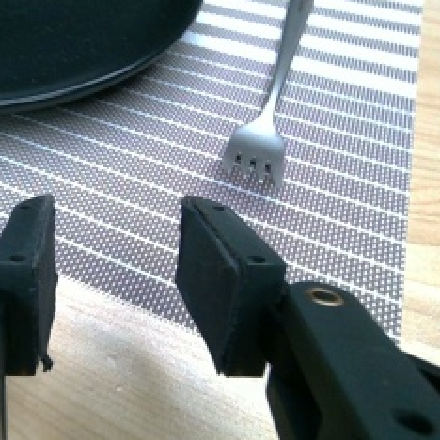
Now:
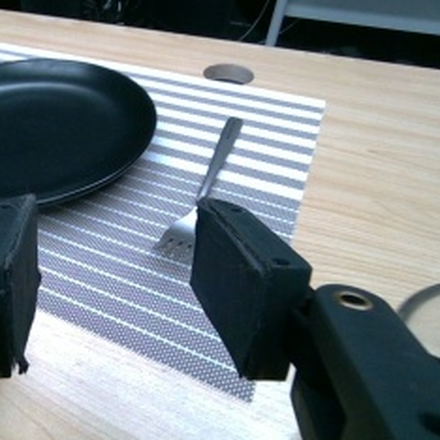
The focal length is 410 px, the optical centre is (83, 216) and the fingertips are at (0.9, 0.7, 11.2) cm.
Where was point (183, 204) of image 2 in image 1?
[245, 104]
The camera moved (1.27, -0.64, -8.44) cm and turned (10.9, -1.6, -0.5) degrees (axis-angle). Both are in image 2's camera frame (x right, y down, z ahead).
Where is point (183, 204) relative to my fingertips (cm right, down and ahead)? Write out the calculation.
Same point in image 1: (245, 104)
Lens distortion: small
Corrected for the turn = (245, 104) rotated by (-10.9, 1.6, 0.5) degrees = (254, 185)
Disparity in x = 254 - 183 = 71 px
Pixels from centre = 254 - 83 = 171 px
Depth = (focal length * move right - pixels from centre * move ahead) / disparity = (410 * 1.27 - 171 * (-8.44)) / 71 = (520.7 - (-1443.24)) / 71 = 1963.94 / 71 = 27.7 cm
Right of the camera = (x - centre x) * depth / focal length = (183 - 83) * 27.7 / 410 = 6.8 cm
Down from the camera = (y - centre y) * depth / focal length = (204 - 216) * 27.7 / 410 = -0.8 cm
Offset = (right, down, depth) - fingertips = (6.8, -0.8, 27.7) - (0.9, 0.7, 11.2) = (5.9, -1.5, 16.5) cm
Between the fingers? no
